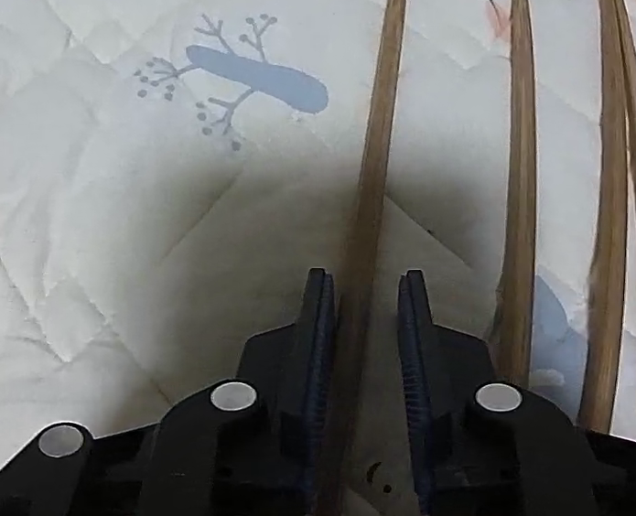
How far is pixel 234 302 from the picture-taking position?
0.431ft

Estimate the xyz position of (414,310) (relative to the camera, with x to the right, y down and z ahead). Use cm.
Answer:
(1.8, 1.0, 10.9)

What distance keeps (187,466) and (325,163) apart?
0.324 feet

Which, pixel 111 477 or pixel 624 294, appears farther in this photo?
pixel 624 294

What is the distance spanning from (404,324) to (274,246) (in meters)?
0.043

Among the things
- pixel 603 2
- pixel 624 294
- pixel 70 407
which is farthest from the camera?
pixel 603 2

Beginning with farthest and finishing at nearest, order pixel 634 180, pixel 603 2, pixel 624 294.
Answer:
pixel 603 2 > pixel 634 180 > pixel 624 294

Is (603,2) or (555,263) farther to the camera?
(603,2)

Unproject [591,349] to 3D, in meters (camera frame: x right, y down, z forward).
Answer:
(0.068, 0.026, 0.130)

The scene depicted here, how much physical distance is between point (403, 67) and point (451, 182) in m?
0.047

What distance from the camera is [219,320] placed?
12.9 cm

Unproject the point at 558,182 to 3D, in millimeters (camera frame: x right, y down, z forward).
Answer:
(71, -21, 155)

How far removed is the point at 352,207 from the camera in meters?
0.146

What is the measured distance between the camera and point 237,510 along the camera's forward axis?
0.074m

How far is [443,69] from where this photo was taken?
174 mm

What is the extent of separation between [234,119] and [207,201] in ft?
0.094

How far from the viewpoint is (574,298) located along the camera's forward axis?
0.138 m

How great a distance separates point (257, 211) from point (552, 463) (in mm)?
98

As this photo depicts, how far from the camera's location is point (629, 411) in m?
0.123

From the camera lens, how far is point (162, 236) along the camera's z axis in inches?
5.43

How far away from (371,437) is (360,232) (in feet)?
0.169

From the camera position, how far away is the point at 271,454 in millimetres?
79
